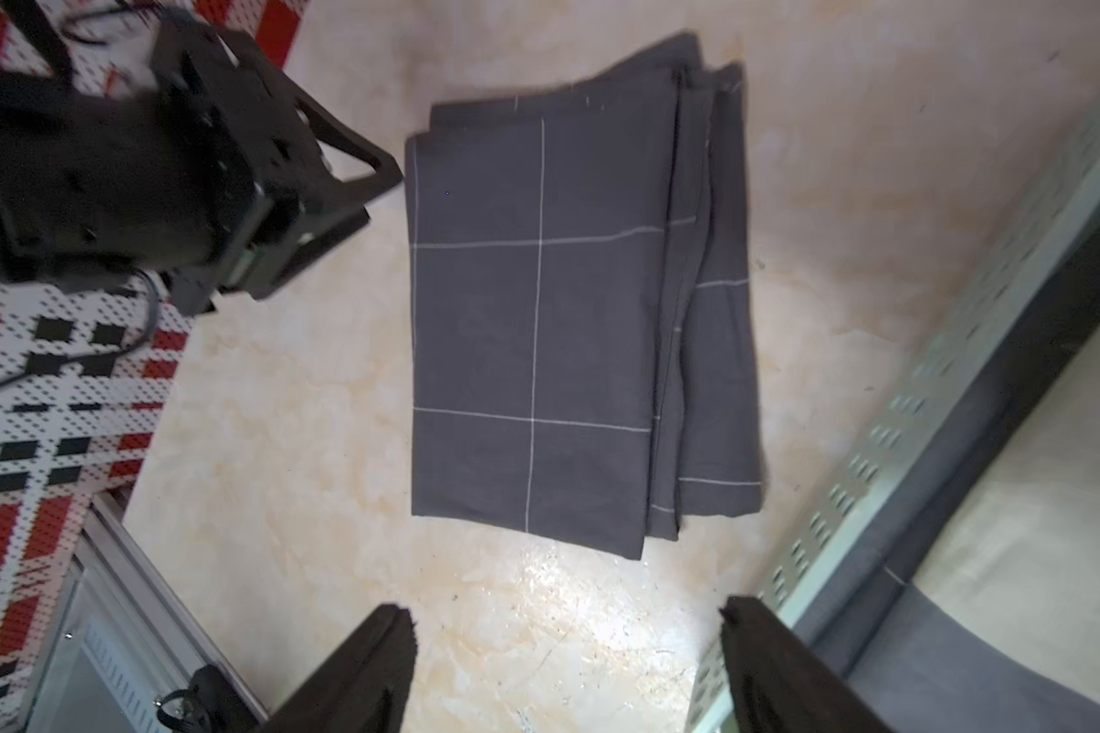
Does the width of the cloth @ <586, 399> exceed 0.1 m? Yes or no?
Answer: yes
